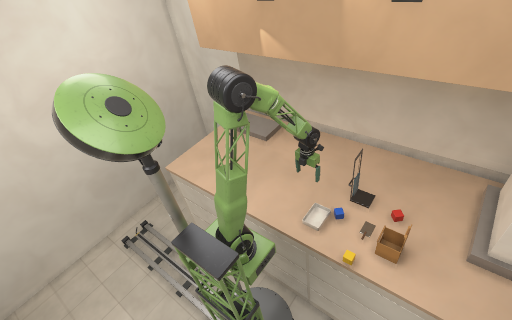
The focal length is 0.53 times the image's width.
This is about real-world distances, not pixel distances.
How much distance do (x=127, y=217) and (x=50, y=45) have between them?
5.855ft

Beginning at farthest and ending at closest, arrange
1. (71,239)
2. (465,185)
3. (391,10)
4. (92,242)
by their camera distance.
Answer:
(92,242) > (71,239) > (465,185) > (391,10)

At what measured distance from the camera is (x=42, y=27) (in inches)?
77.51

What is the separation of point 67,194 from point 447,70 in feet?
9.481

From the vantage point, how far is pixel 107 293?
242.9 centimetres

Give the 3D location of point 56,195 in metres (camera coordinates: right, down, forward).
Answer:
(-1.722, 0.306, 2.397)

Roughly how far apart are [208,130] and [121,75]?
1.252 m

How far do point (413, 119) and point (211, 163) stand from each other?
1.463m

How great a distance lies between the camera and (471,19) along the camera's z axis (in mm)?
1059

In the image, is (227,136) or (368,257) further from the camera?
(368,257)

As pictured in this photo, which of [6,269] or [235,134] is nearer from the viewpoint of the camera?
[235,134]

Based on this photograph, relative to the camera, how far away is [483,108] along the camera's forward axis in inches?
58.77

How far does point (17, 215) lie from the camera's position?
2.215 m

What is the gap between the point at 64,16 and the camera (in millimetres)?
2047

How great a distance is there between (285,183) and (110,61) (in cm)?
183.6

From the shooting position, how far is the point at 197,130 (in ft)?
11.321

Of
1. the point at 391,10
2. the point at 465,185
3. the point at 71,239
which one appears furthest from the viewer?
the point at 71,239

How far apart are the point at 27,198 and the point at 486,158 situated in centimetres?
326.3

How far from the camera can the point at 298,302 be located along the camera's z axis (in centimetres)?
214.9

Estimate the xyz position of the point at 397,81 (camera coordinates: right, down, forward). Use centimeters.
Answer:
(85.9, -47.6, 168.6)

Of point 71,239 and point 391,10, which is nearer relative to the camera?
point 391,10

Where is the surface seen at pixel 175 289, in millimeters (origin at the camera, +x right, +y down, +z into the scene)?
(-687, 1104, 2369)

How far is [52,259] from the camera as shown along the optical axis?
2545 millimetres
